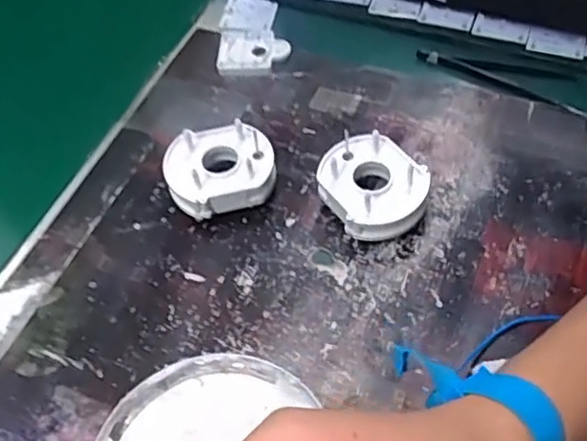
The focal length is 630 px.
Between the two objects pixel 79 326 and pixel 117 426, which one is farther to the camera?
pixel 79 326

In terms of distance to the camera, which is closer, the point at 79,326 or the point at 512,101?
the point at 79,326

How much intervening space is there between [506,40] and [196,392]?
357mm

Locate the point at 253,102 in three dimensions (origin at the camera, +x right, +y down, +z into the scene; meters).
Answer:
(-0.030, -0.090, 0.490)

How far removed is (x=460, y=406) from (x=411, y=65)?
32.4 cm

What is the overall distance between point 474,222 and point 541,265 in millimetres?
50

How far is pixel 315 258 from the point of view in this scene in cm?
40.3

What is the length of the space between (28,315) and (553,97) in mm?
391

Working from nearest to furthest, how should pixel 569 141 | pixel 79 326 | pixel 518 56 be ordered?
pixel 79 326 → pixel 569 141 → pixel 518 56

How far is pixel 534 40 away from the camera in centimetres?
48.8

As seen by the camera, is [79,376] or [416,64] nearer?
[79,376]

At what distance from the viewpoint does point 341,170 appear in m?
0.412

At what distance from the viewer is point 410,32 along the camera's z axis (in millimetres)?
522

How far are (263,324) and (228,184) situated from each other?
9.6 centimetres

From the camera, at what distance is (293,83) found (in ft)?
1.641

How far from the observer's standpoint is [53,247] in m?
0.430

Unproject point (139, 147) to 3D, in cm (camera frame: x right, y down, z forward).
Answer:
(-11.1, -5.3, 47.2)

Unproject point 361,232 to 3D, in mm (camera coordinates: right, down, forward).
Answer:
(42, 7, 389)

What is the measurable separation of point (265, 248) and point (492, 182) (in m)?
0.160

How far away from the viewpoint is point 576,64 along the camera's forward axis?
48.0 centimetres

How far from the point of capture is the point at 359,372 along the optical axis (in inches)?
14.05

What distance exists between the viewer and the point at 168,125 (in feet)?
1.608

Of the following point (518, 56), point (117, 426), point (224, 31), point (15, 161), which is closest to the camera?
point (117, 426)
